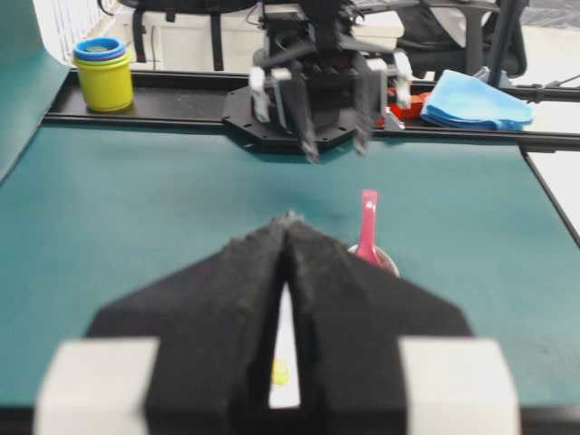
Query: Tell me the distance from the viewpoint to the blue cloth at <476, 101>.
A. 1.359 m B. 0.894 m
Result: B.
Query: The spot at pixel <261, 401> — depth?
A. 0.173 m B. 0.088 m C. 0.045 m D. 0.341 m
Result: B.
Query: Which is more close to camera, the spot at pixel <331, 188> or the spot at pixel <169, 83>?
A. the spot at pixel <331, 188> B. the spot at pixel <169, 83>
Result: A.
